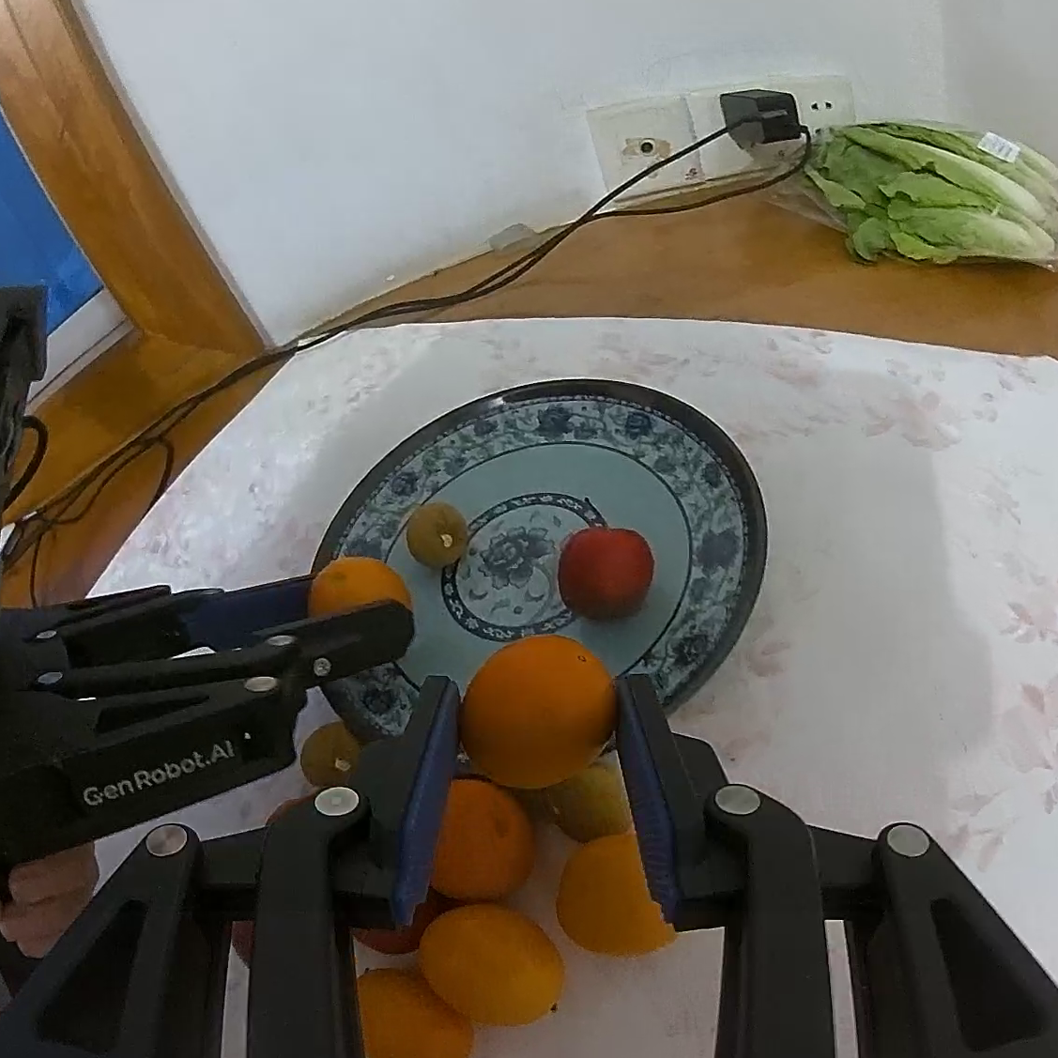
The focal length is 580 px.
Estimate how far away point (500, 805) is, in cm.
14.4
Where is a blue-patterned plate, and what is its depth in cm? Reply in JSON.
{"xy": [542, 461], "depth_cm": 24.9}
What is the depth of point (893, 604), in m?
0.17
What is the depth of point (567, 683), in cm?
11.3
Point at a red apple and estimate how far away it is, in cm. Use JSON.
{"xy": [605, 575], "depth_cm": 17.4}
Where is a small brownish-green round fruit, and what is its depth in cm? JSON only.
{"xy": [437, 529], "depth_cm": 21.6}
